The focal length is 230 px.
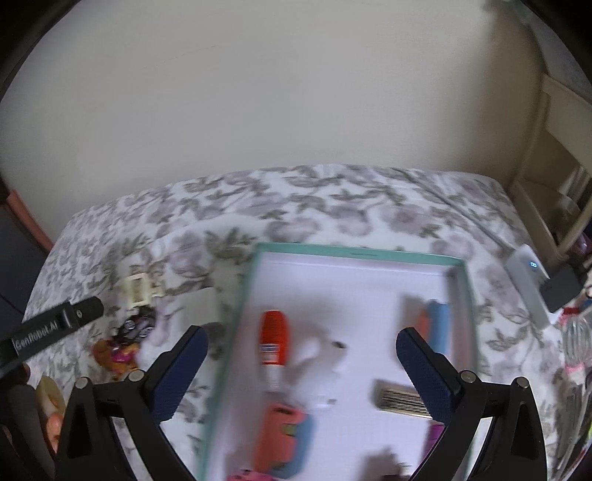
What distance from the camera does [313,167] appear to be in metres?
0.370

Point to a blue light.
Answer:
(533, 264)

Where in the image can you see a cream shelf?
(555,178)

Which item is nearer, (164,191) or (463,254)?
(463,254)

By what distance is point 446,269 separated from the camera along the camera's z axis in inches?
8.61

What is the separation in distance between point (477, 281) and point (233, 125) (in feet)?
1.458

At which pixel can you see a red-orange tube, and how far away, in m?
[274,340], 0.194 m

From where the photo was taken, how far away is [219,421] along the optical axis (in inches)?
6.46

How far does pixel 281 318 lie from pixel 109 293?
310mm

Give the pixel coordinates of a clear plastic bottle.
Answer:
(577, 340)

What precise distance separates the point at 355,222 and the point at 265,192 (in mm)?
151

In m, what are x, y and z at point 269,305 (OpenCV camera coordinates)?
(-0.032, 0.047, 0.236)

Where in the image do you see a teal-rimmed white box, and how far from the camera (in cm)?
[355, 252], 23.3 cm

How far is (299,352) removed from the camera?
20.3 cm

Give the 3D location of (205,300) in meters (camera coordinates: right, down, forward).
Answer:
(-0.111, 0.048, 0.250)

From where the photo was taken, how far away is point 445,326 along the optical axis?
157 mm

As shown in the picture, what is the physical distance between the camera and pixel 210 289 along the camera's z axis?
0.260 m

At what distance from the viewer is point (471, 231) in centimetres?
25.5

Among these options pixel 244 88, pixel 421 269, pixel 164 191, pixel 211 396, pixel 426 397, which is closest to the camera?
pixel 426 397

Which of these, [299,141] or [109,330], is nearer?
[109,330]

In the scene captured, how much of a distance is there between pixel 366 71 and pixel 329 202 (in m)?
0.226

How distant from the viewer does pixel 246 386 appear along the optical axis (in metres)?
0.190
